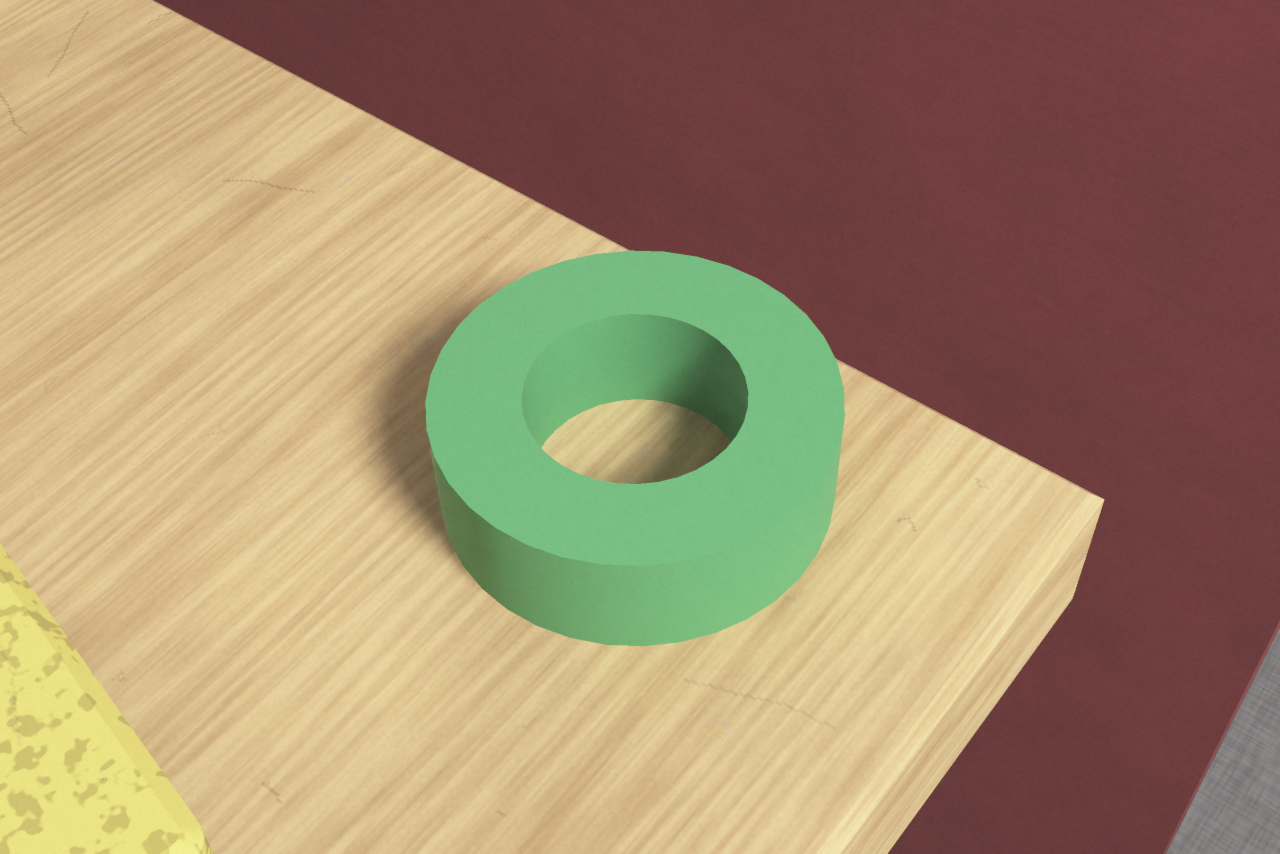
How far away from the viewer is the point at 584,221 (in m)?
0.79

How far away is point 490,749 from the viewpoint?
216 mm

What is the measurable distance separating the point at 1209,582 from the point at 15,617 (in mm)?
573

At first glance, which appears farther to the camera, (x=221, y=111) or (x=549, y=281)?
(x=221, y=111)

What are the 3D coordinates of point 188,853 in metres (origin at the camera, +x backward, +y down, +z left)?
(-0.166, 0.043, 0.046)

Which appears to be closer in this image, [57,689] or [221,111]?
[57,689]

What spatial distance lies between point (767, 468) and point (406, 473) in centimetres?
5.8

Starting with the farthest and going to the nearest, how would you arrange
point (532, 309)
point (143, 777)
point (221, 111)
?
1. point (221, 111)
2. point (532, 309)
3. point (143, 777)

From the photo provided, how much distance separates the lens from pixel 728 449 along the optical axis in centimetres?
22.4

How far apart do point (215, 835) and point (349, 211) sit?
0.12 metres

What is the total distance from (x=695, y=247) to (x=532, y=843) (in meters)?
0.56

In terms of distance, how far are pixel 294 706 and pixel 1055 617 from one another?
119mm

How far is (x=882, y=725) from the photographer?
217mm

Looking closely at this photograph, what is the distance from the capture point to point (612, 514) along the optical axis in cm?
21.7

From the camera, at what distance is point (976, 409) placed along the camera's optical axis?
0.69m

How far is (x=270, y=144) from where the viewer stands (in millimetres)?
297

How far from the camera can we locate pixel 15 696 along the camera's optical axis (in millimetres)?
177

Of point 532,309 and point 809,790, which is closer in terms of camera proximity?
point 809,790

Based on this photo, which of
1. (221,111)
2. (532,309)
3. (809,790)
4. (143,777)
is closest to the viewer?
(143,777)

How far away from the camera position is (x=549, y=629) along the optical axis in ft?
0.75

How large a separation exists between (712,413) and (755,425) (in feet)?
0.08

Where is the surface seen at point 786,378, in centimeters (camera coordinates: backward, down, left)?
(-23.2, -0.7, -2.1)

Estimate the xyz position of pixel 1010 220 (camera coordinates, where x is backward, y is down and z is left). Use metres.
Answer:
(-0.613, -0.077, -0.139)
